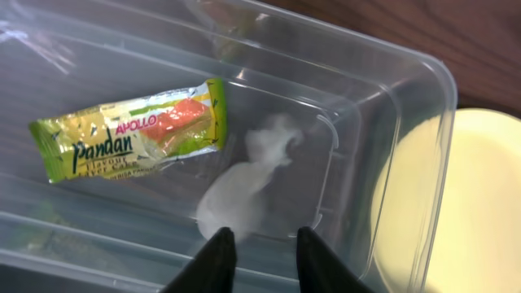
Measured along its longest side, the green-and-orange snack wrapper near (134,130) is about 133 mm.
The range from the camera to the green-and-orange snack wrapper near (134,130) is 190 mm.
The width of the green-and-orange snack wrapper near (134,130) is 54 mm.
